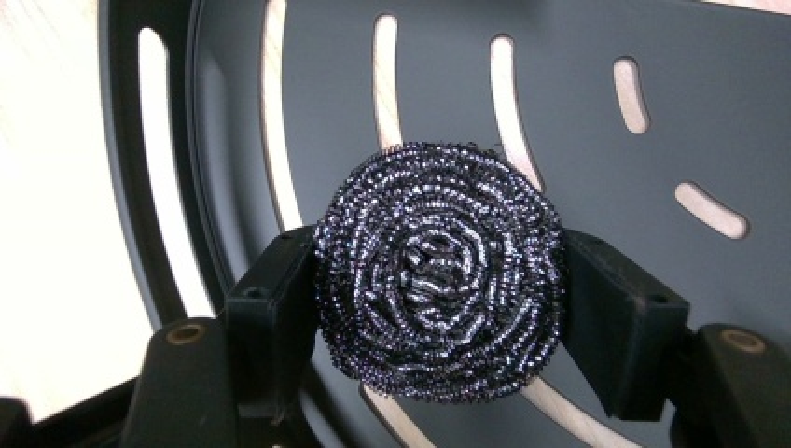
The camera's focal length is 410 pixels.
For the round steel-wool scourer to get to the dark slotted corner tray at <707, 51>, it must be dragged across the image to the right.
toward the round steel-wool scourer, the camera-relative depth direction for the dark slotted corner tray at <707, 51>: closer
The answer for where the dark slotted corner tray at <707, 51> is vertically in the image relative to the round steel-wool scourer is up.
